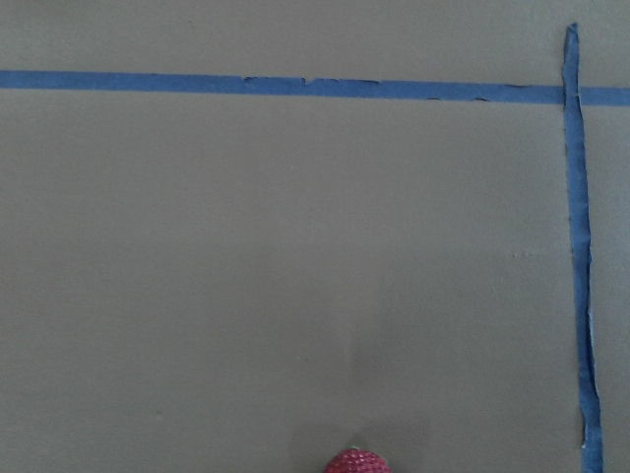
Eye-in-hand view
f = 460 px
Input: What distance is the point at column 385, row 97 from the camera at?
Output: 0.231m
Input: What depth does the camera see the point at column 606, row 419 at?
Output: 0.208m
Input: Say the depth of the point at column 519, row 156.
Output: 0.227m
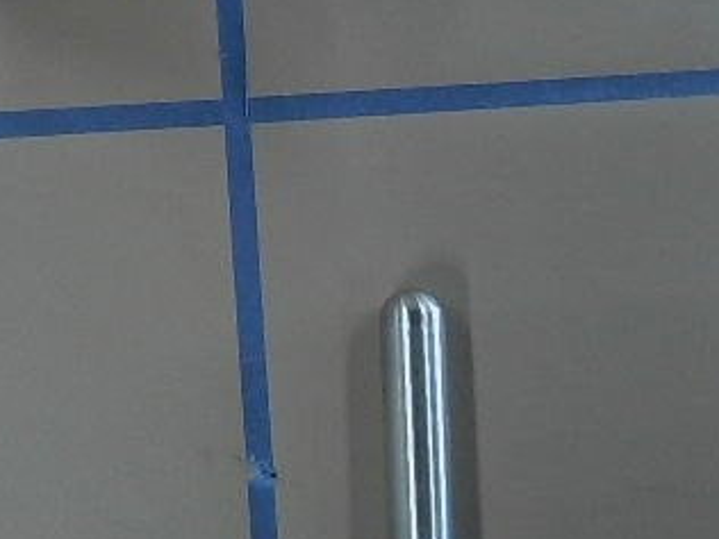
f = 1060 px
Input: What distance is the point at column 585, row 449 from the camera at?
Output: 0.406m
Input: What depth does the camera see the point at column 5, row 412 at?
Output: 0.391m
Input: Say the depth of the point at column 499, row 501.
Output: 0.404m
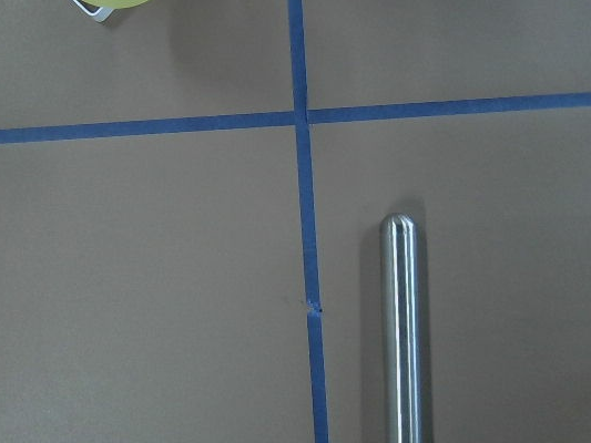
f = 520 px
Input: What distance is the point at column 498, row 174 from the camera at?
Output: 0.367m
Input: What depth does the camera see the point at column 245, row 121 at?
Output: 0.356m
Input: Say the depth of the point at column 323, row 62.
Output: 0.356m
